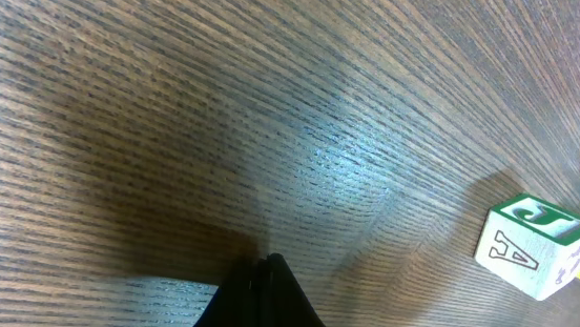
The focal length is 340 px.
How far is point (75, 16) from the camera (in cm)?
5.7
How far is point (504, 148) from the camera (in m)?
0.141
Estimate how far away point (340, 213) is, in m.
0.108
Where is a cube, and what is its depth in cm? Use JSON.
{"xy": [536, 239], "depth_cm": 14.0}
